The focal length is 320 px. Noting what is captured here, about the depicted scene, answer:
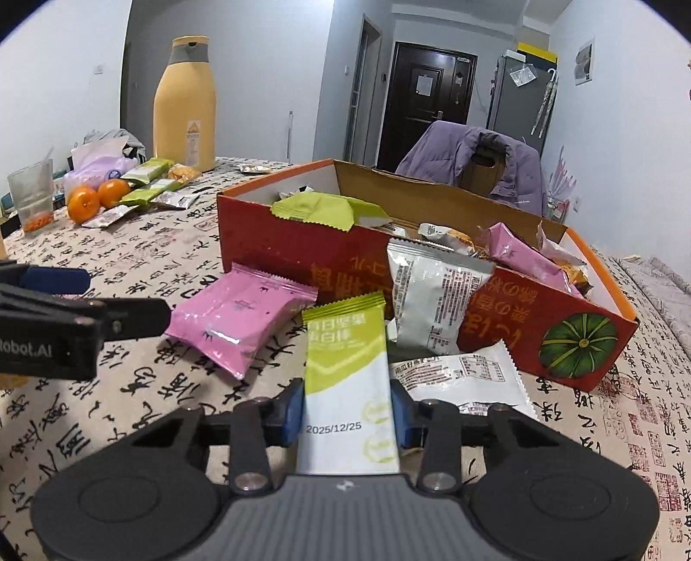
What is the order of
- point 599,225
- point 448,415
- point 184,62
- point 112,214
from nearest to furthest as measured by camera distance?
point 448,415 → point 112,214 → point 184,62 → point 599,225

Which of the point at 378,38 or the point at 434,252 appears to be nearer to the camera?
the point at 434,252

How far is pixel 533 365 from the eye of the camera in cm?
20.0

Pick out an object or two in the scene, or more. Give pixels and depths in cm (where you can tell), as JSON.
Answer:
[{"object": "grey-white packet", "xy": [432, 298], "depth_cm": 17.3}, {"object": "glass", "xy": [30, 194]}, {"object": "red cardboard box", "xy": [302, 242], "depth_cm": 21.5}]

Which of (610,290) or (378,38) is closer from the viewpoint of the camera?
(610,290)

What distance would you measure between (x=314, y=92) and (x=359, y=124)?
51.14 inches

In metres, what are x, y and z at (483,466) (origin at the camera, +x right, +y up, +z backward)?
(0.070, -0.079, -0.140)

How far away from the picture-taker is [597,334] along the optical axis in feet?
0.546

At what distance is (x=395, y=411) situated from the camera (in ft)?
0.377

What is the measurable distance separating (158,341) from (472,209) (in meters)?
0.365

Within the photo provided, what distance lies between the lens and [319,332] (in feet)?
0.596

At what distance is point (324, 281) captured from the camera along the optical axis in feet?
0.748

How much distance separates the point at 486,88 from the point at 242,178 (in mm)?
4514

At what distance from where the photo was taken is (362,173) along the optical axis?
15.54 inches

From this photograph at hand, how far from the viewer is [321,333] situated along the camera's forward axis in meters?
0.181

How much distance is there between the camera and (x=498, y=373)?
0.165 meters

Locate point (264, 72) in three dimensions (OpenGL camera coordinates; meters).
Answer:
(-0.743, 2.157, -2.229)

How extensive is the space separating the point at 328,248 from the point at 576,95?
254.6 cm
